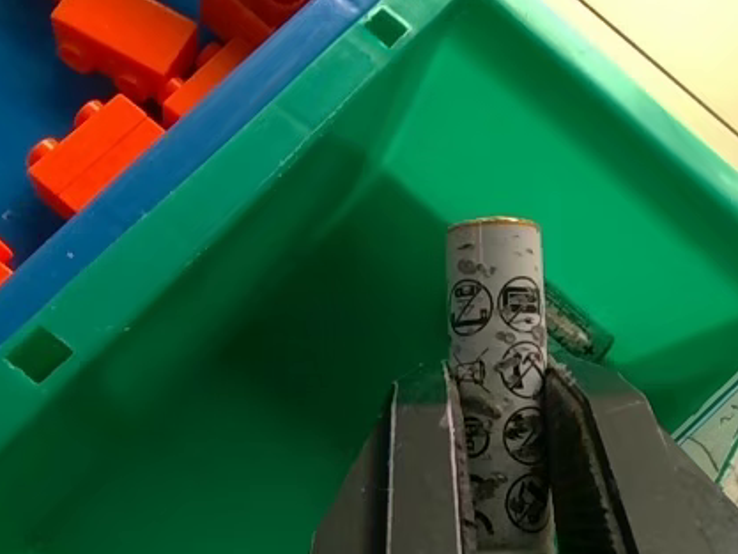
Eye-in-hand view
Say how far the small grey cylinder located at <576, 324> is from the grey battery located at <494, 333>. A rough figure will do.
around 102 mm

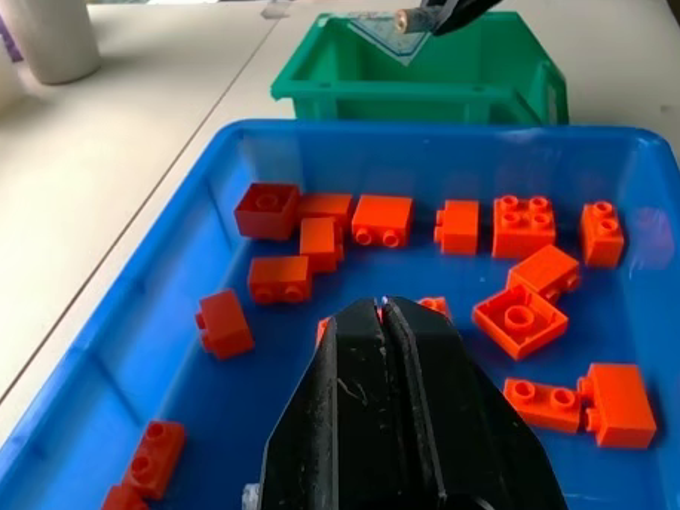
Say how far the point at <51, 297> is from the point at <458, 196>. A rough figure will do.
around 230 mm

